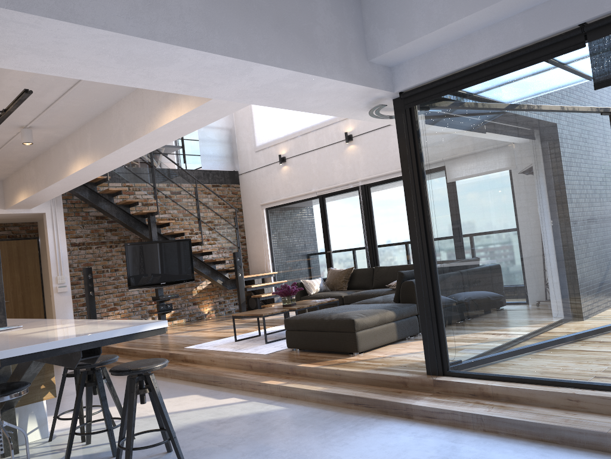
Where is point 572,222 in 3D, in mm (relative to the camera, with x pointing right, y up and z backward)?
(1576, 89, -3124)

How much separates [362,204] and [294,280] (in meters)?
2.28

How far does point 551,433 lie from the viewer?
2.88 meters

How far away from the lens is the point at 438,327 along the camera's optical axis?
381 centimetres

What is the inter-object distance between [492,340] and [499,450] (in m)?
0.84

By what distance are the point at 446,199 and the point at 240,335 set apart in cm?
426

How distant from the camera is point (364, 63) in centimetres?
358

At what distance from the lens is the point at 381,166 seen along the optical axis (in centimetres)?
852

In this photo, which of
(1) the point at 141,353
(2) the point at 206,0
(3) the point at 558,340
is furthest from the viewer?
(1) the point at 141,353

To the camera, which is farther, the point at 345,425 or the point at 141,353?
the point at 141,353

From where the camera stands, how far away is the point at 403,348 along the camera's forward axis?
5.00 meters

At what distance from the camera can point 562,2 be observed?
9.63ft

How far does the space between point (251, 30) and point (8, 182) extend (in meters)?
6.52

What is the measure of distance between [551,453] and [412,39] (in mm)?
2517

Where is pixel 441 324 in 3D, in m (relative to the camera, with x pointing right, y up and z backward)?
(0.98, -0.62, -3.79)

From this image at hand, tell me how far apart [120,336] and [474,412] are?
6.96ft

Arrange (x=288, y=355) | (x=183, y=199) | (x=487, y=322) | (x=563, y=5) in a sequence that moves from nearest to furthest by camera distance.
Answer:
(x=563, y=5) → (x=487, y=322) → (x=288, y=355) → (x=183, y=199)

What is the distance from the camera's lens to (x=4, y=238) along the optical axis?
9.66 meters

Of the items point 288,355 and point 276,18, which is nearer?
point 276,18

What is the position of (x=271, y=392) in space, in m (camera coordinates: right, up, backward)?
(-0.30, -1.35, -4.61)

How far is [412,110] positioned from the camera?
12.7 ft

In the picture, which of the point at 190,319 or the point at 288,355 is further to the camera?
the point at 190,319

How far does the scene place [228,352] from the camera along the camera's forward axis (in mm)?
5950
